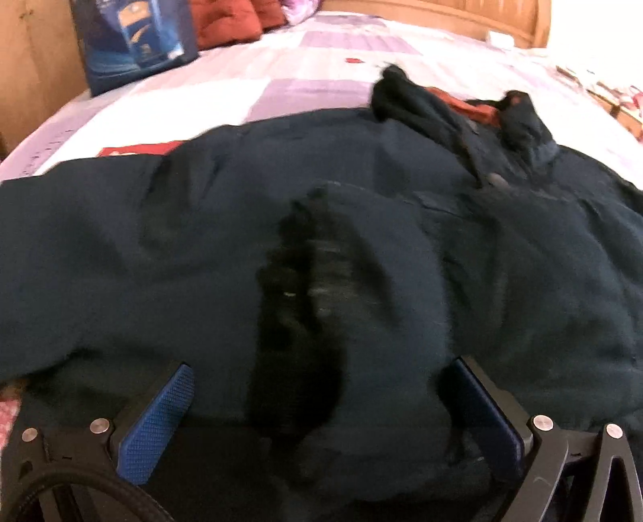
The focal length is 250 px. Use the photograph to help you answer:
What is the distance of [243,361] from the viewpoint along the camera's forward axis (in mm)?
95

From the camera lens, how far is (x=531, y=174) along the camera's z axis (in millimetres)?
159

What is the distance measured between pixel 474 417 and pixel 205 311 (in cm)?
11.7

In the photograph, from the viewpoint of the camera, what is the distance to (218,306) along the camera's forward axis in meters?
0.105

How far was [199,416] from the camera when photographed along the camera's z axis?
84 mm

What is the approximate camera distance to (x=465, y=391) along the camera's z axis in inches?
3.07

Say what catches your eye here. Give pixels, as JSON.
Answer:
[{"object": "bed", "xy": [305, 68]}, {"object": "large dark garment", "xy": [321, 240]}]

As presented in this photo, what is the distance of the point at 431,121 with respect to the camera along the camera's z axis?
6.74 inches

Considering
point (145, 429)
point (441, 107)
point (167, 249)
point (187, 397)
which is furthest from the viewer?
point (441, 107)

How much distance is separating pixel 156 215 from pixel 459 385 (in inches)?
6.92

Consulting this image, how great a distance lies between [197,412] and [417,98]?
25.9 centimetres

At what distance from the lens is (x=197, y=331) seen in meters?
0.100

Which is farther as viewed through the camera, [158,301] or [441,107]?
[441,107]

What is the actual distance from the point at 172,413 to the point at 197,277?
0.062 meters

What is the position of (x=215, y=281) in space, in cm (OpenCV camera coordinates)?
(-4.7, 0.6, 10.9)

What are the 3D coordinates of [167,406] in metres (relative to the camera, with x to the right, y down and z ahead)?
(-0.055, 0.051, 0.071)

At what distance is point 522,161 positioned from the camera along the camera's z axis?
167 millimetres

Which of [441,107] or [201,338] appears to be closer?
[201,338]
